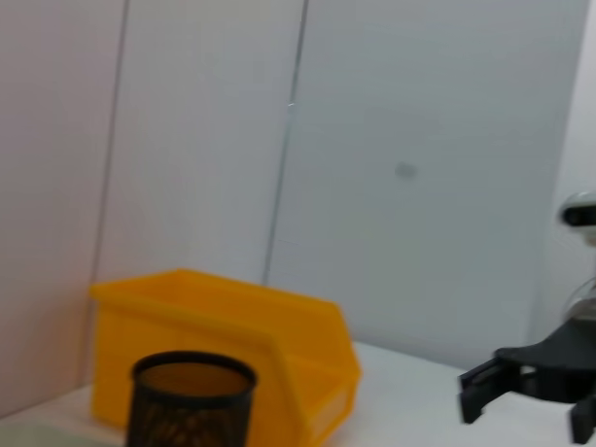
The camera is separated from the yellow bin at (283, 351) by 0.443 m.
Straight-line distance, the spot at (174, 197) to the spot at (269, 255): 0.297 m.
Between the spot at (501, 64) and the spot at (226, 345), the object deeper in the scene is the spot at (501, 64).
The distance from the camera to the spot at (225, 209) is 0.807 m.
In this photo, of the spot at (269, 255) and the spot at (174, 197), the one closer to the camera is the spot at (174, 197).
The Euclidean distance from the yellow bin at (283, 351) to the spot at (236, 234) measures 0.426 m.
